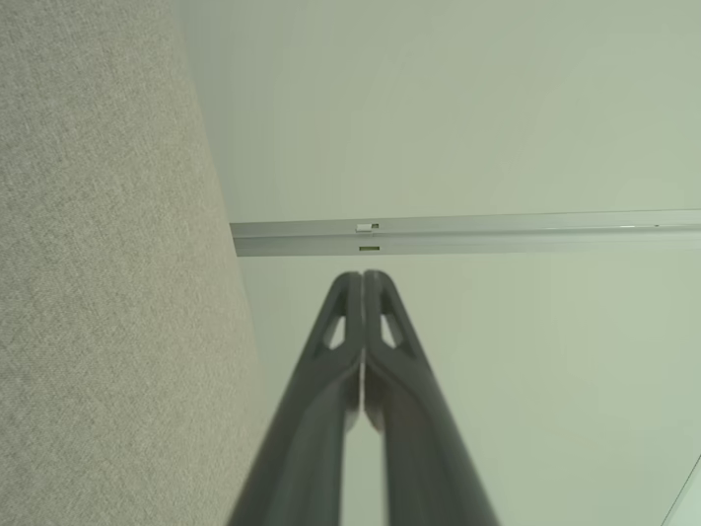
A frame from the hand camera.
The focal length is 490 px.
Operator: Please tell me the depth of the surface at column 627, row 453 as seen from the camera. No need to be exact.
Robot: 99cm
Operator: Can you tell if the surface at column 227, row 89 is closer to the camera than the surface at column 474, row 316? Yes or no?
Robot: yes
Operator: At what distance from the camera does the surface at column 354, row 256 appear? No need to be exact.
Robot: 82cm
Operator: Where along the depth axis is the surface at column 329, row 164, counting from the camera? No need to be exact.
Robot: 72cm
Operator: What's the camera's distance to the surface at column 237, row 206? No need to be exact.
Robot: 78cm
